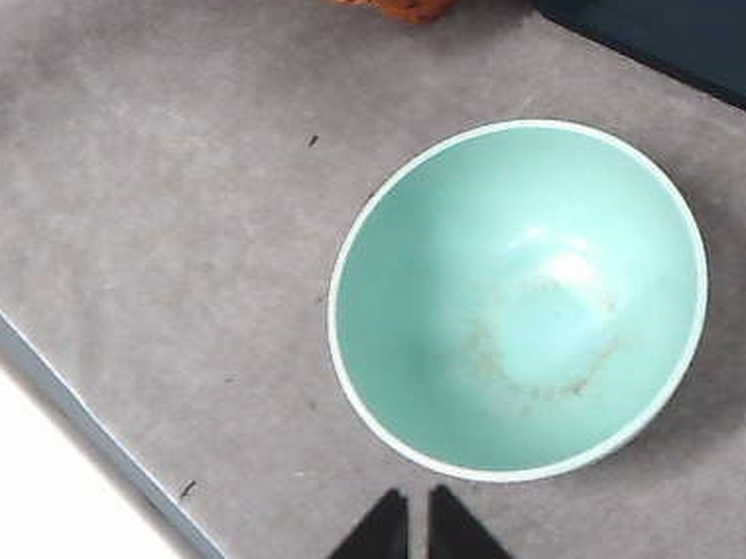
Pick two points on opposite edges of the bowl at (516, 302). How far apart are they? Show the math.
Real size: about 12.0 cm
Edge pixels: (327, 302), (707, 302)
Size in pixels = 707 - 327 = 380 px
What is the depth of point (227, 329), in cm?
37.4
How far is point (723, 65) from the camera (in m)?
0.334
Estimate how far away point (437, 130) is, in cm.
37.3
